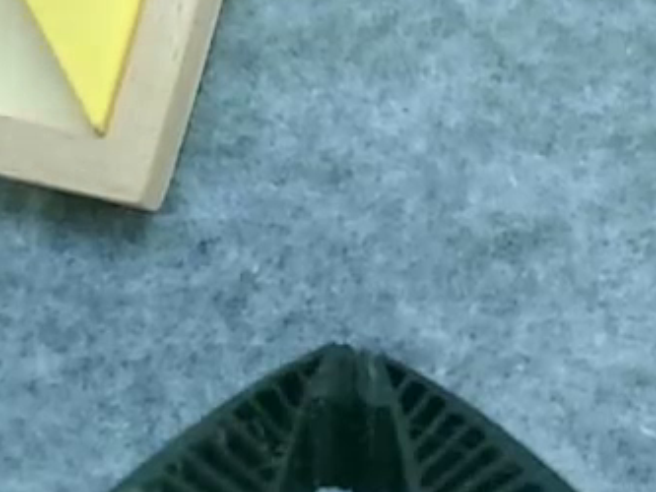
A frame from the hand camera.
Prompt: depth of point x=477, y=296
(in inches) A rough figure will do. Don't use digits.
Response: Five inches.

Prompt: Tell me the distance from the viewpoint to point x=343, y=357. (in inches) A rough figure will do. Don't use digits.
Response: Five inches.

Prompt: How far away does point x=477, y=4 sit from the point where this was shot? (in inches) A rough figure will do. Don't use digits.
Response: Six inches.

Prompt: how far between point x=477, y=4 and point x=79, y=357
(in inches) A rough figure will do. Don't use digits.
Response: Three inches.

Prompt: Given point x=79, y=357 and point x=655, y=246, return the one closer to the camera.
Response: Point x=655, y=246.

